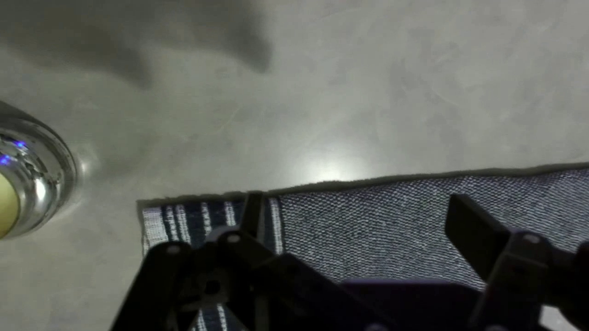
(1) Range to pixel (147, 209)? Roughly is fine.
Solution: 27cm from the camera.
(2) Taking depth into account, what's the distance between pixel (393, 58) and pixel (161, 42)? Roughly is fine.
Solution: I'd say 19cm.
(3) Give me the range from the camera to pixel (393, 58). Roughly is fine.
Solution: I'd estimate 29cm.
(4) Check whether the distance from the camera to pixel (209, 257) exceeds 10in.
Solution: No.
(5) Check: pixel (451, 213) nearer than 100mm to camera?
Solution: No.
